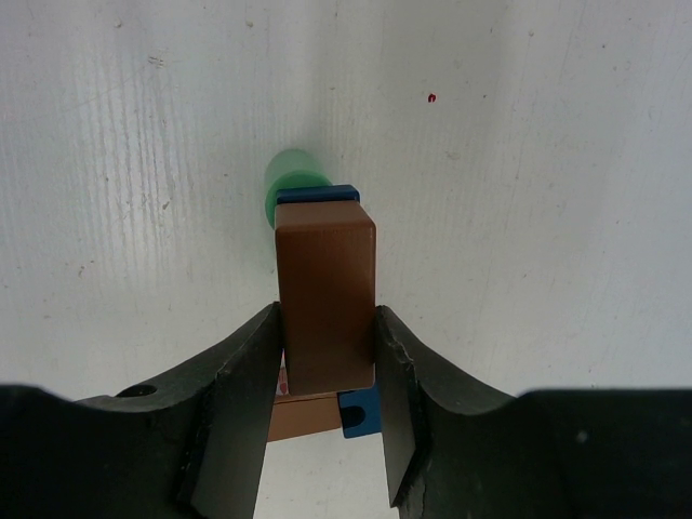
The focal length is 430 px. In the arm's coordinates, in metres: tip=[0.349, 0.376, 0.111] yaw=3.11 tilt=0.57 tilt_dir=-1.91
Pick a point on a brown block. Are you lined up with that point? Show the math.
Brown block: at (324, 260)
Where the gripper would land: (328, 312)
Gap right in the picture ≈ -0.005 m
Gap up in the picture ≈ 0.027 m
Picture right, in the arm's axes = (cos(yaw), sin(yaw)) = (cos(3.11), sin(3.11)) = (-1.000, 0.032)
Picture up, in the arm's axes = (-sin(yaw), cos(yaw)) = (-0.032, -1.000)
Move = gap right · picture right + gap up · picture up = -0.005 · (-1.000, 0.032) + 0.027 · (-0.032, -1.000) = (0.004, -0.027) m
New position = tip + move = (0.349, 0.376) + (0.004, -0.027) = (0.353, 0.349) m
Distance to move = √(0.004² + (-0.027)²) = 0.027 m
Lined up (within 0.02 m)? 0.027 ≥ 0.02, so no
